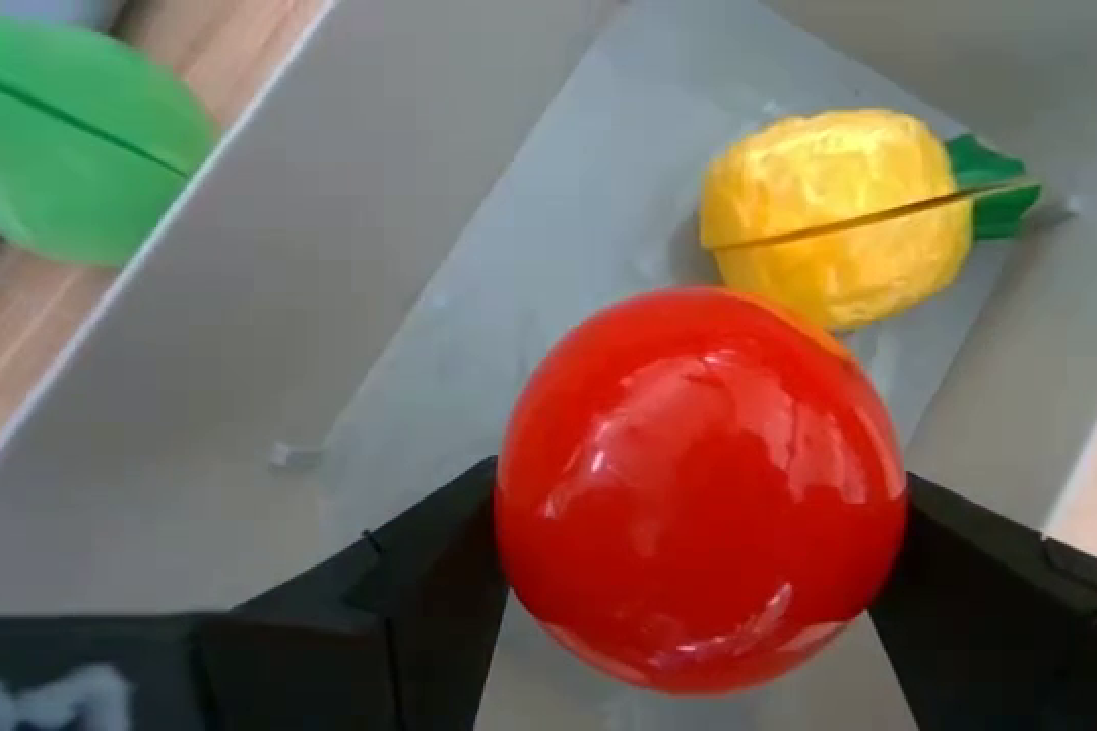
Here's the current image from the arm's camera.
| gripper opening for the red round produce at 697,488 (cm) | 5 |
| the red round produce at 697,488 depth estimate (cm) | 8 |
